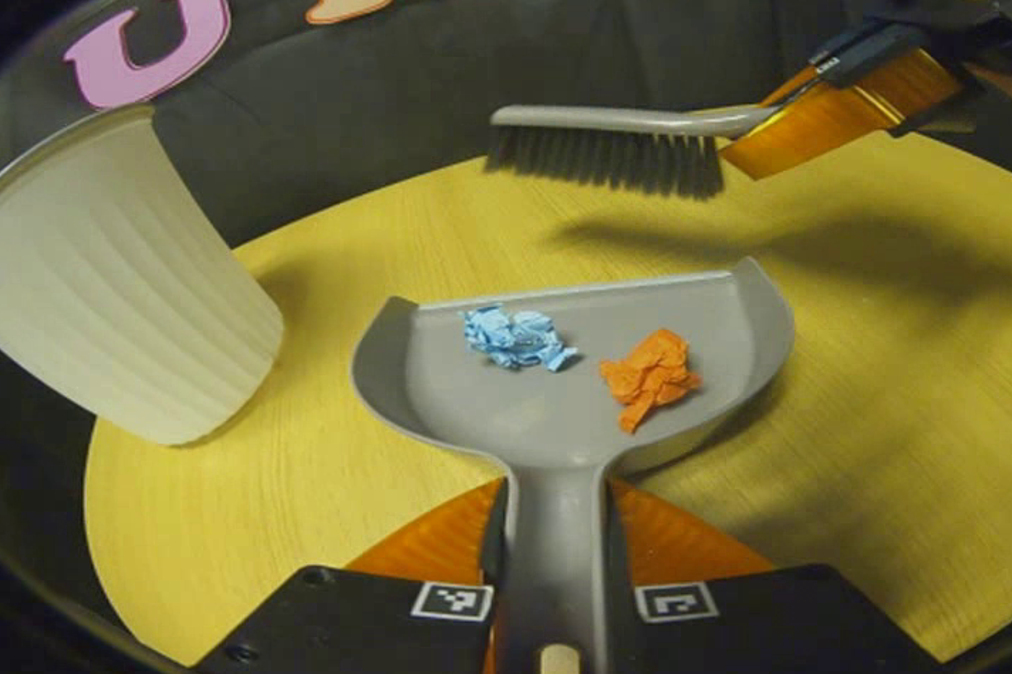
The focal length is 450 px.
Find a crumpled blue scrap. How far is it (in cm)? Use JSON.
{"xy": [515, 336], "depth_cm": 20.5}
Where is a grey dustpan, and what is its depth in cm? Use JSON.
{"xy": [567, 390], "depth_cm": 19.0}
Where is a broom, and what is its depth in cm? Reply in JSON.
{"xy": [610, 140], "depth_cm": 20.6}
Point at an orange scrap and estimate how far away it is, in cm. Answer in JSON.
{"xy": [650, 371], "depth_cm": 17.8}
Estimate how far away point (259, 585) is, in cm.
13.7
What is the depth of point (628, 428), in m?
0.17
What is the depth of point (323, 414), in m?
0.21
